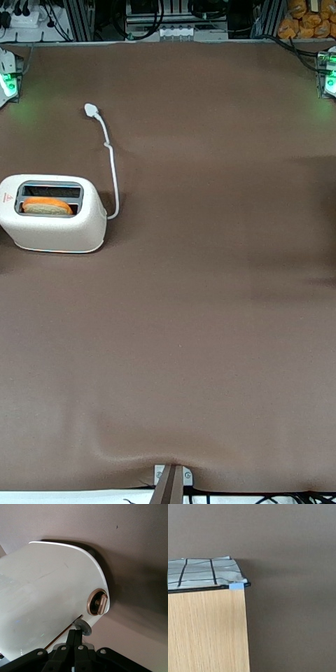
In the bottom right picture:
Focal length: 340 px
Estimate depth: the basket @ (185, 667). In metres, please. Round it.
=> Approximately 0.40 m.
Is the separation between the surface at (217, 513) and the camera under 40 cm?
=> no
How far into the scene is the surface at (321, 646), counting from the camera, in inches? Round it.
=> Somewhere near 24 in.
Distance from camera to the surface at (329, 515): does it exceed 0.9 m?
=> no
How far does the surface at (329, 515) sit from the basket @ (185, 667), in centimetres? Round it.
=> They're about 33 cm apart.
